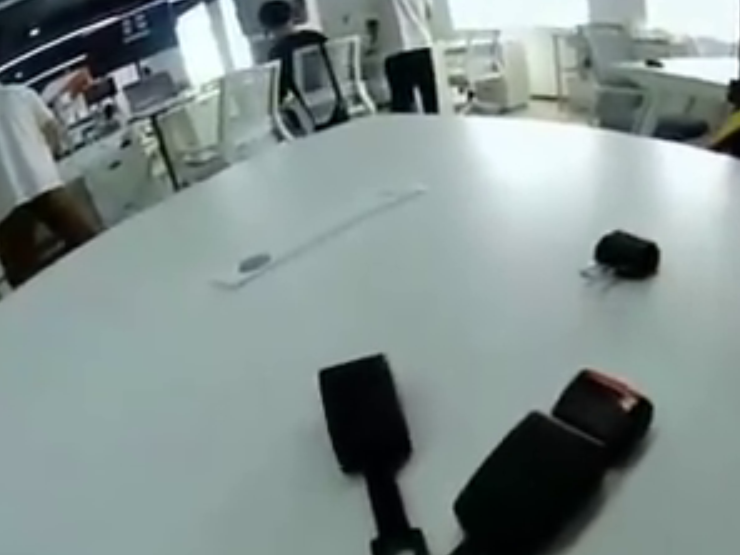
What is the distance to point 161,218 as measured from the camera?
0.892m

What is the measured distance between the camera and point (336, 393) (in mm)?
322

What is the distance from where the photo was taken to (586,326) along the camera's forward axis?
376 mm

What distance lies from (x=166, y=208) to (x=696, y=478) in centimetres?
93.0

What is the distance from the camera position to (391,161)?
0.851m

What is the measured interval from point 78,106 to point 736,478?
4631 mm

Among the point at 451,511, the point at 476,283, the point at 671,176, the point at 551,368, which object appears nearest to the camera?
the point at 451,511

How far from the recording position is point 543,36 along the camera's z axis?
396.7 centimetres

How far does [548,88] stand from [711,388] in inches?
171.72

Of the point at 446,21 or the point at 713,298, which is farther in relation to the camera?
the point at 446,21

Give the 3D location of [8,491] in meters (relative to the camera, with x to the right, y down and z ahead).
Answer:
(-0.317, 0.158, 0.352)

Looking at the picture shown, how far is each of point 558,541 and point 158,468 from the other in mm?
270

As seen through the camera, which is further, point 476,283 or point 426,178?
point 426,178

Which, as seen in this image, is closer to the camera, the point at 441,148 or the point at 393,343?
the point at 393,343

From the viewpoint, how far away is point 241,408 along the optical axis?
1.221ft

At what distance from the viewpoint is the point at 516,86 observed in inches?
165.50

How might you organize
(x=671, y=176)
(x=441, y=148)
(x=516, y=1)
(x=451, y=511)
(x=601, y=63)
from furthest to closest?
(x=516, y=1)
(x=601, y=63)
(x=441, y=148)
(x=671, y=176)
(x=451, y=511)

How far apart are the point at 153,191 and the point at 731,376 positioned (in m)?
3.298

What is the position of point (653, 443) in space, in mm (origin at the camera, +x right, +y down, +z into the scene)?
(167, 90, 267)

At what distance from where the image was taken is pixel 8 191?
2.012 m

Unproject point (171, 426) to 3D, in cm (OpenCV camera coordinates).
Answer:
(-15.4, 10.6, 37.3)

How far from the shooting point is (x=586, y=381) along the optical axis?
0.288m

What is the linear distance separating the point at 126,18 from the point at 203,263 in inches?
201.15
